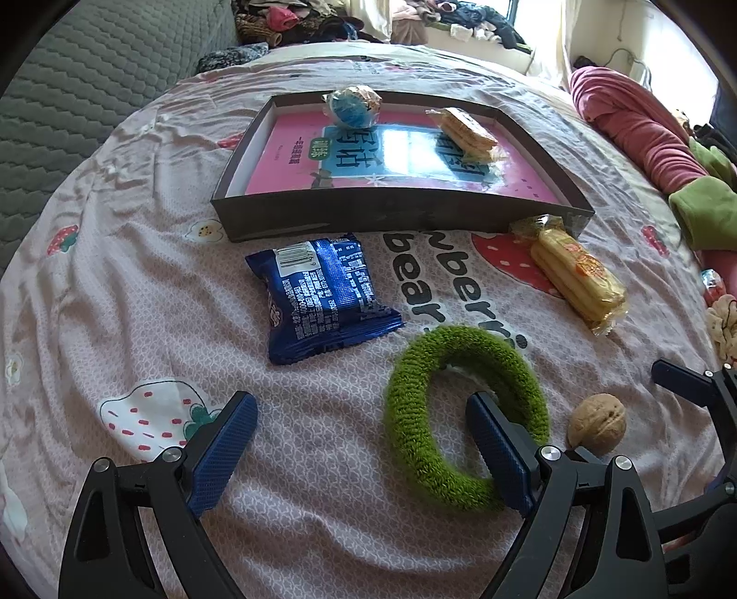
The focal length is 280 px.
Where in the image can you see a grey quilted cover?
(92, 83)

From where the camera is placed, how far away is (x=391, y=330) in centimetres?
14.7

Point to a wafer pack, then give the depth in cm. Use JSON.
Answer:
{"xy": [468, 134], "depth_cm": 22.9}

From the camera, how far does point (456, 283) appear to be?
0.17 m

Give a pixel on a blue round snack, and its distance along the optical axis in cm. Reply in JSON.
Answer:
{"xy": [353, 108], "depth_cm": 22.2}

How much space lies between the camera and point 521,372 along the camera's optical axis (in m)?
0.11

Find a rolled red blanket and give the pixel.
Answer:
(636,125)

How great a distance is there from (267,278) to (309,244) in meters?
0.03

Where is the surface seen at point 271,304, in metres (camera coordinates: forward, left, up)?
(0.143, 0.048, 0.006)

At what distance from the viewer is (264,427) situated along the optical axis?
0.11m

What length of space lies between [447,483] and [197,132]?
434 millimetres

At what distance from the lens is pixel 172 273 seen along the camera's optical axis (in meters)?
0.16

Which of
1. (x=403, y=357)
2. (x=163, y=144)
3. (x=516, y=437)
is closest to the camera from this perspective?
(x=516, y=437)

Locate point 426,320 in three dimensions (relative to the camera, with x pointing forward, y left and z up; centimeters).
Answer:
(15.0, -3.4, -0.3)

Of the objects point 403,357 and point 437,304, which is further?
point 437,304

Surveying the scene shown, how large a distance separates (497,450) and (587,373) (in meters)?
0.09

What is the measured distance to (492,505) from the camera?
79mm

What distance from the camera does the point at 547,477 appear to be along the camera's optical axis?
0.195ft

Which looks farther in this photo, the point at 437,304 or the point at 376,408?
the point at 437,304

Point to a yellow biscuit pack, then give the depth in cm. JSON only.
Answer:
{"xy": [576, 279], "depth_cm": 14.4}

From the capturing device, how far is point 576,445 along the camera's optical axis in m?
0.10

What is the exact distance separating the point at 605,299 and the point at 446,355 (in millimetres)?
119

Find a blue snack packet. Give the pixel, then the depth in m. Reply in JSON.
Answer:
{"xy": [323, 300], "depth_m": 0.135}
